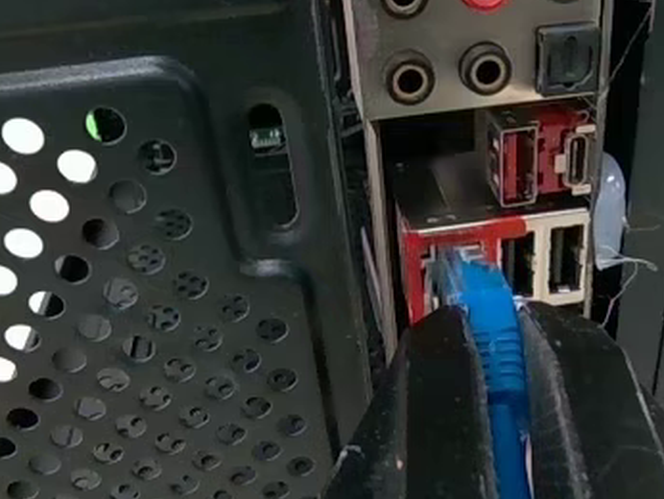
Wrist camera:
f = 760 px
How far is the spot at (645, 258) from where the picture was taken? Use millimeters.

About 138 millimeters.

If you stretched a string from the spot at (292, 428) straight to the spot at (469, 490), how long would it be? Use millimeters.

About 87 millimeters.

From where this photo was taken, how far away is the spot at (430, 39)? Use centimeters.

About 11.4 centimeters.

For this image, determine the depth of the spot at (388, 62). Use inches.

About 4.5 inches.

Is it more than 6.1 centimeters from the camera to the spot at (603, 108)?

Yes.

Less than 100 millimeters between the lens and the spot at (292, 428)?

No.

